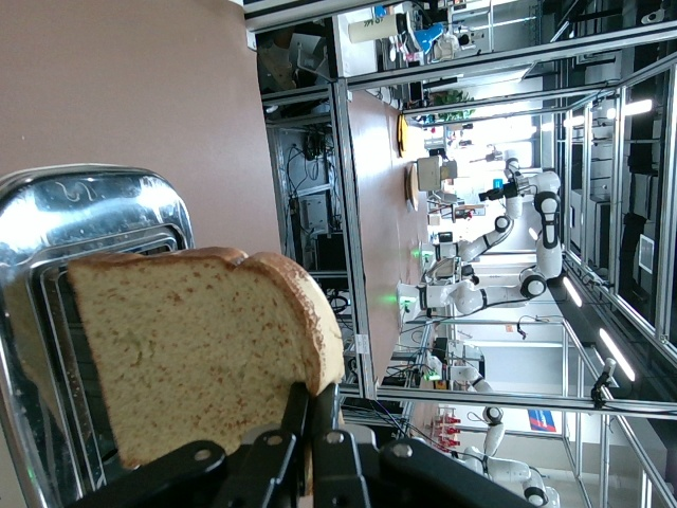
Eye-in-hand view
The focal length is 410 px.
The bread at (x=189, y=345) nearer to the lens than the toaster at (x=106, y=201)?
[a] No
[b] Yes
[b]
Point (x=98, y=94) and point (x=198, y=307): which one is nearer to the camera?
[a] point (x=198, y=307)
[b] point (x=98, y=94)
[a]
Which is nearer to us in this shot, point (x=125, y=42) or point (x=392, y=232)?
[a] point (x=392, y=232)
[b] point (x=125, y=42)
[b]
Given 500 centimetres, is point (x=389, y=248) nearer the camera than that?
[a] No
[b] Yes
[b]
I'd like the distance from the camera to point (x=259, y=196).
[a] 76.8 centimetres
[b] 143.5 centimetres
[a]
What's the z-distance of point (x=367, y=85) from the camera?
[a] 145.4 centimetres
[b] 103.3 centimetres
[a]
